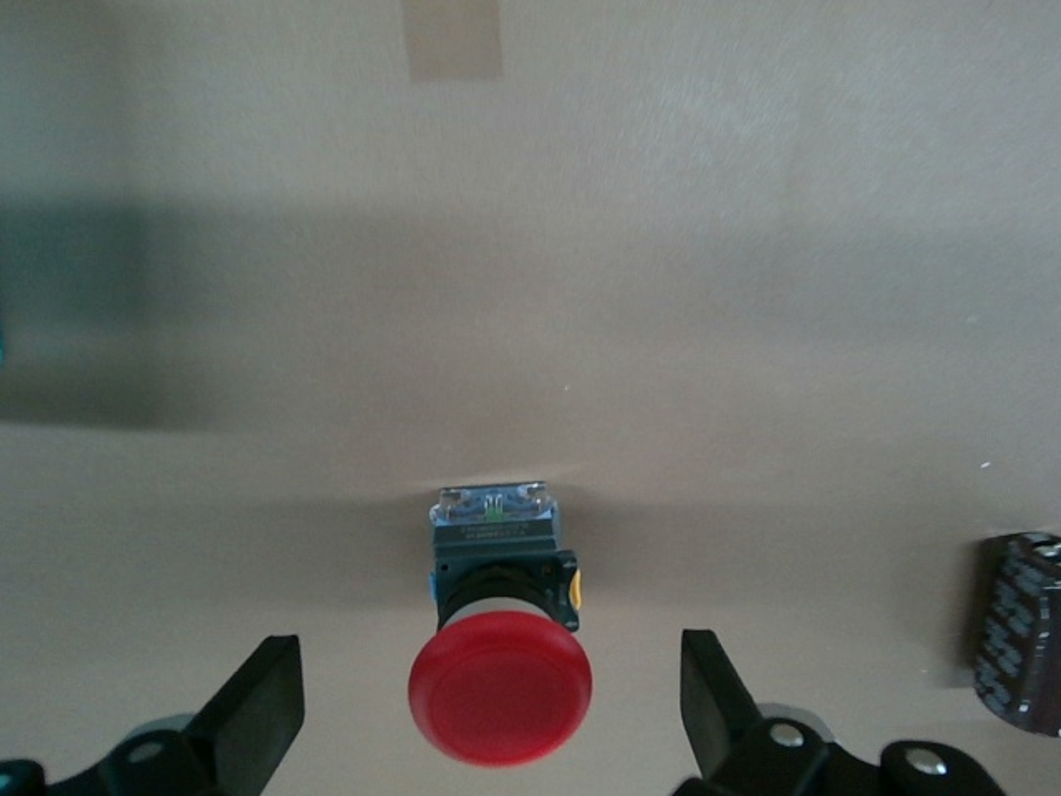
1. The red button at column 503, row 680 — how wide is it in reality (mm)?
37
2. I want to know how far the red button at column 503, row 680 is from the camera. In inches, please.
5.1
